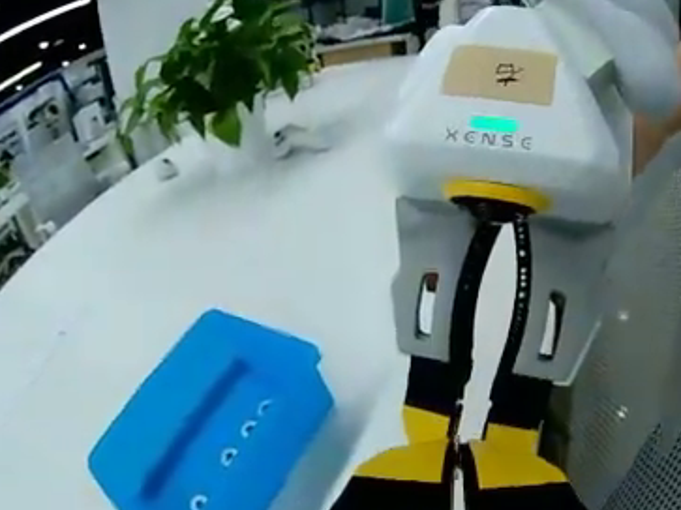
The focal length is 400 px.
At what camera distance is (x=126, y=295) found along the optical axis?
487mm

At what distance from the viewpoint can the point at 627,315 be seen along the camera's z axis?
0.737ft

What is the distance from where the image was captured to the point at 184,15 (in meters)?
2.417

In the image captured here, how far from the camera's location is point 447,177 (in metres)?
0.082

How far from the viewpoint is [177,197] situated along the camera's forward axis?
2.408 ft

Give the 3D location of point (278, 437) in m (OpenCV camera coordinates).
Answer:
(-0.043, 0.107, 0.219)

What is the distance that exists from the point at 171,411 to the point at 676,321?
0.363m

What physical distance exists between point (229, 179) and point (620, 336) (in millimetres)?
673

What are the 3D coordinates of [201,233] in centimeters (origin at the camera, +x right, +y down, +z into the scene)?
(-20.9, -3.0, 56.4)

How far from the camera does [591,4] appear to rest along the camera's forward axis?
0.060 m

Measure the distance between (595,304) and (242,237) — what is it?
456 millimetres

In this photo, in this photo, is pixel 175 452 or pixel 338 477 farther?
pixel 175 452

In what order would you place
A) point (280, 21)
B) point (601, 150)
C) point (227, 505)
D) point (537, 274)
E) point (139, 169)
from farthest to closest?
point (139, 169) > point (280, 21) > point (227, 505) > point (537, 274) > point (601, 150)

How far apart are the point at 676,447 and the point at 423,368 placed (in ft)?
0.518

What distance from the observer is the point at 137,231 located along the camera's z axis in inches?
26.00

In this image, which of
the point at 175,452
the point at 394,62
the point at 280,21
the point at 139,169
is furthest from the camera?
the point at 394,62

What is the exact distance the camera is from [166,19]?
2332 mm

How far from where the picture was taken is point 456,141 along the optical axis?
77 millimetres

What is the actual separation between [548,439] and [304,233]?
1.143ft

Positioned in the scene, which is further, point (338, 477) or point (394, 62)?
point (394, 62)

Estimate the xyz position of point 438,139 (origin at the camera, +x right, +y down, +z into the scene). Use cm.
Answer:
(2.0, -2.4, 7.9)

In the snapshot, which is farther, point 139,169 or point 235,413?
point 139,169

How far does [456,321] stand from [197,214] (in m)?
0.572
